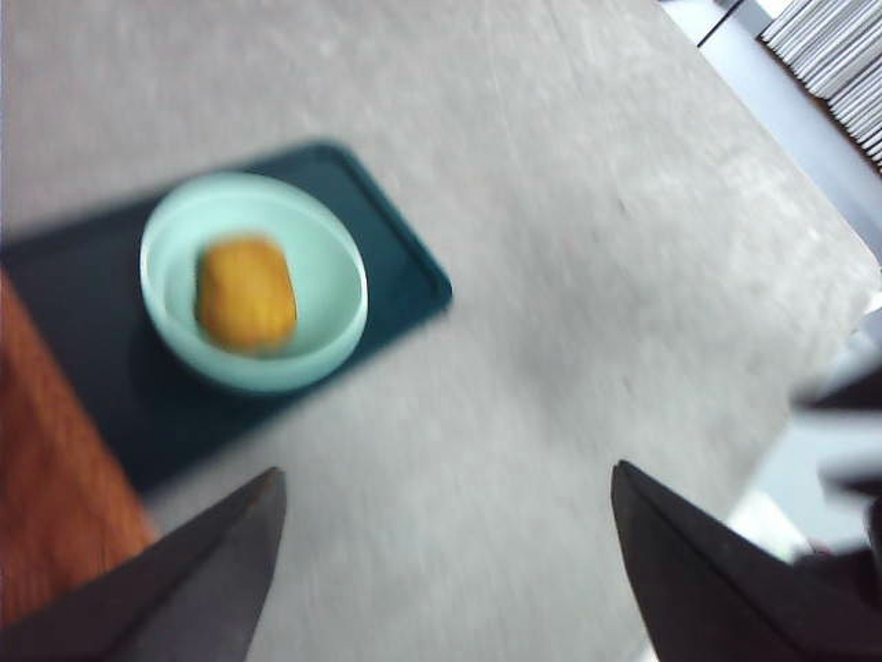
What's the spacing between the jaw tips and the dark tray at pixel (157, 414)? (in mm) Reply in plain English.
Roughly 276 mm.

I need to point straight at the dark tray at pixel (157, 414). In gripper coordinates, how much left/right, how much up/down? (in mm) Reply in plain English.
Move 163 mm left and 93 mm down.

